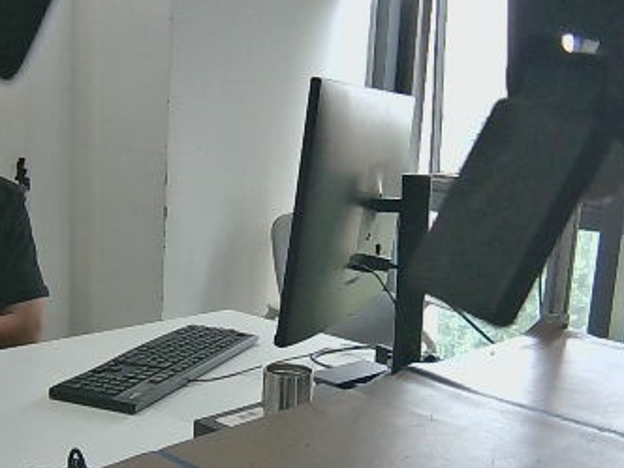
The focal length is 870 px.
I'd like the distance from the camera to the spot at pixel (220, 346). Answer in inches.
I'd say 58.2 in.
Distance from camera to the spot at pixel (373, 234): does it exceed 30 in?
yes
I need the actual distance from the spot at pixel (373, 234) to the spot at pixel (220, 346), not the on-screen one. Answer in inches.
Just about 13.8 in.
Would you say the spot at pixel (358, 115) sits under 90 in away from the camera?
yes
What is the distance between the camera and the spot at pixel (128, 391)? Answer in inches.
That's 47.2 in.
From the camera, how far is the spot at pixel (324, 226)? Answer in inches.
Close to 43.1 in.
